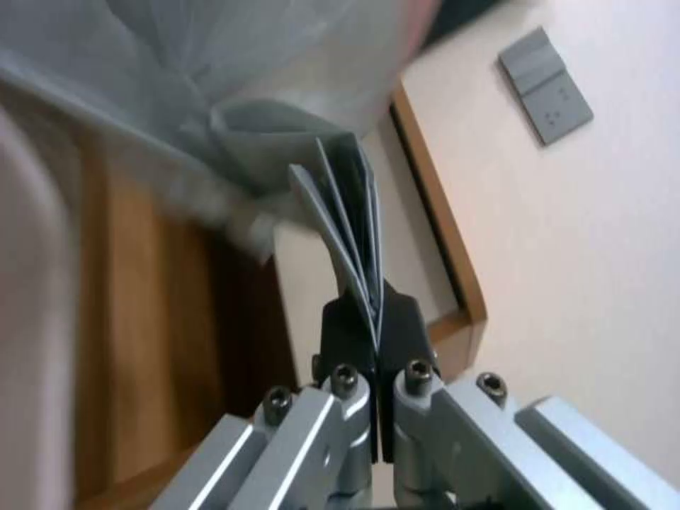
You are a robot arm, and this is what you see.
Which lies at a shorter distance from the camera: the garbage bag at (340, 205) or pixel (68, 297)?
garbage bag at (340, 205)
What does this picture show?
A robot gripper pinches the gathered end of a thin grey plastic-like bag, with wooden surfaces and a pale wall with a grey socket panel behind it.
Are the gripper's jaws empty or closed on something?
The jaws are closed on a thin, folded grey material.
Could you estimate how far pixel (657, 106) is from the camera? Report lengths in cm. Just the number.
58
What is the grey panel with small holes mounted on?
It is mounted on the pale wall.
